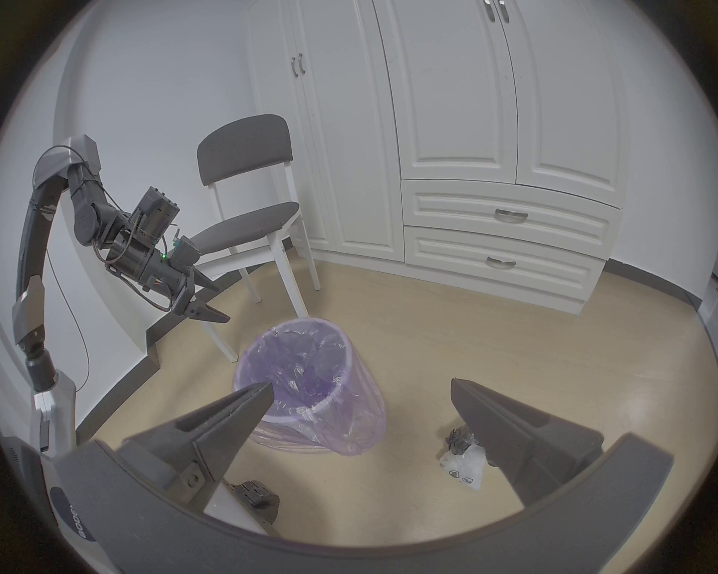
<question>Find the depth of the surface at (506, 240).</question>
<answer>Relative to the camera, the surface at (506, 240) sits at a depth of 57.0 centimeters.</answer>
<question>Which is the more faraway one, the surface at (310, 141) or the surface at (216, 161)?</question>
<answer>Of the two, the surface at (310, 141) and the surface at (216, 161), the farther is the surface at (310, 141).</answer>
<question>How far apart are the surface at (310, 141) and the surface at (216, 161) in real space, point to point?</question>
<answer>A straight line from the surface at (310, 141) to the surface at (216, 161) would be 42.6 centimeters long.</answer>
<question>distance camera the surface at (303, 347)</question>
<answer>The z-distance from the camera to the surface at (303, 347) is 40.8 centimeters.</answer>
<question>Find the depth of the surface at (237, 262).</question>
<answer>The camera's distance to the surface at (237, 262) comes out to 43.6 centimeters.</answer>
